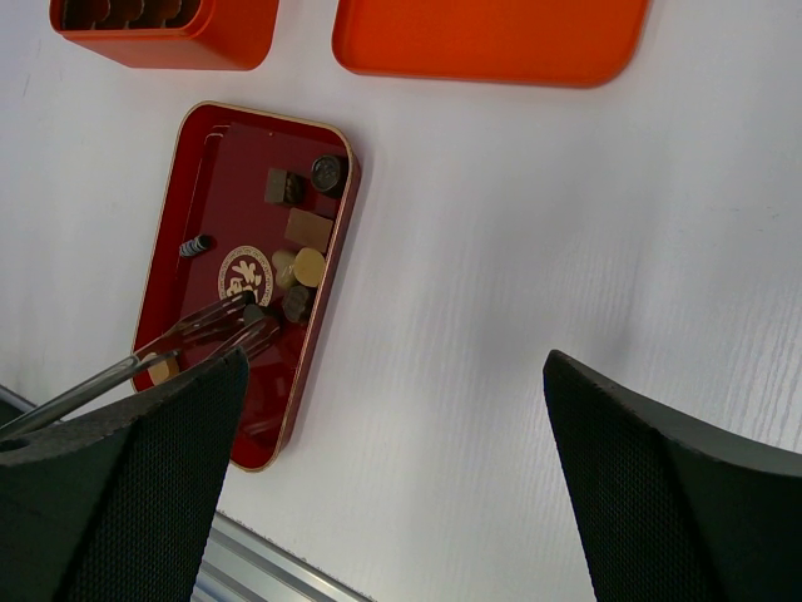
Answer: to be horizontally centred in the photo, the dark red tray near column 201, row 163 moves right.
The chocolate near column 310, row 231 reaches the dark red tray near column 201, row 163 after moving, by the camera's directions, 9.8 cm left, 6.2 cm up and 6.6 cm forward.
